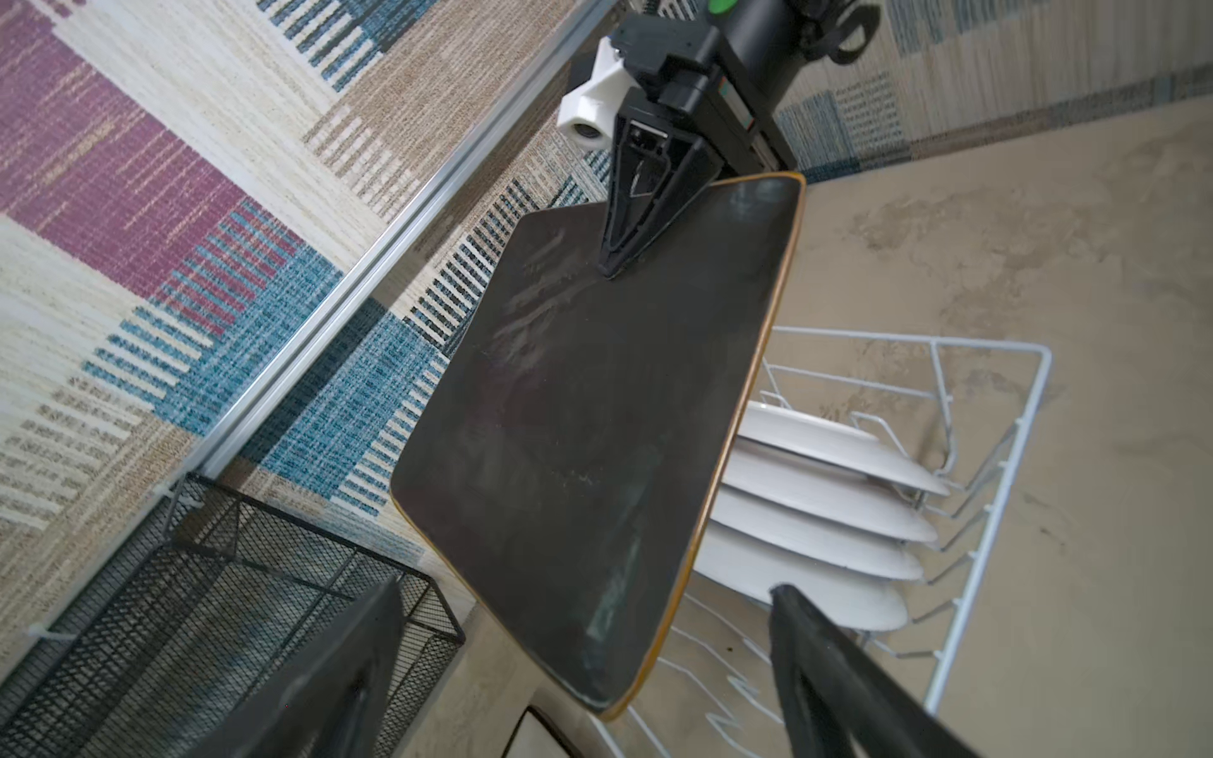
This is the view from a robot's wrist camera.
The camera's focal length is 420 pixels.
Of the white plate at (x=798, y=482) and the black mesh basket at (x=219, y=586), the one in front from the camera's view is the white plate.
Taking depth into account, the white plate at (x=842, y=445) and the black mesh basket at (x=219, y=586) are 24.5 inches apart.
